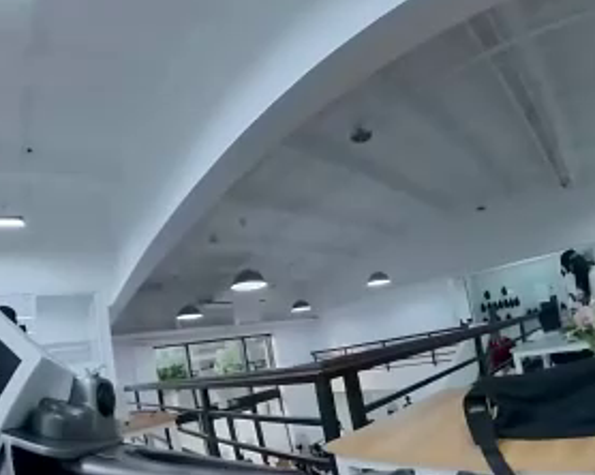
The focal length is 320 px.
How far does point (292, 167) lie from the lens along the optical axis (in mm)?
4803

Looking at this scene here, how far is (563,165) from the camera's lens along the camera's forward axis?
13.772ft

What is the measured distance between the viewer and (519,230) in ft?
17.06

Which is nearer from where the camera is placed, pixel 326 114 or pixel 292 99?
pixel 292 99

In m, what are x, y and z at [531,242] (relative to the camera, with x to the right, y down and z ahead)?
(4.249, -0.102, 4.989)

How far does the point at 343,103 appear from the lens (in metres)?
3.68

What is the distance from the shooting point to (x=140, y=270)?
3566mm

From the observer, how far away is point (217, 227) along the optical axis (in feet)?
19.59

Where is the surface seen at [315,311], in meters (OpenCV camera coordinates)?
(0.339, 1.548, 6.936)

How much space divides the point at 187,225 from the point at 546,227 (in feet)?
18.93

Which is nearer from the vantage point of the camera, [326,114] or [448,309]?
[326,114]

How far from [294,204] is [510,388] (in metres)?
5.24

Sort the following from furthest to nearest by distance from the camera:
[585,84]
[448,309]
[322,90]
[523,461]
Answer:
[448,309] → [585,84] → [322,90] → [523,461]

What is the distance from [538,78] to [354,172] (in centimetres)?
280.7

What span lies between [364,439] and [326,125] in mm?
3719

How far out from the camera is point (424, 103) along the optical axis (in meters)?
3.55

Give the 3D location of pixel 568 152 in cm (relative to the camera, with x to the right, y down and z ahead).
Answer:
(396.3, -160.6, 390.5)

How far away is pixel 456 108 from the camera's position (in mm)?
3537

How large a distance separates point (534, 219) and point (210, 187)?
565.2 centimetres

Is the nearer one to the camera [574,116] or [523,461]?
[523,461]

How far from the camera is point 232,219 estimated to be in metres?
5.80

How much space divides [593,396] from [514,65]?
11.228 feet

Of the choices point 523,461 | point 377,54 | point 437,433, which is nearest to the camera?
point 523,461
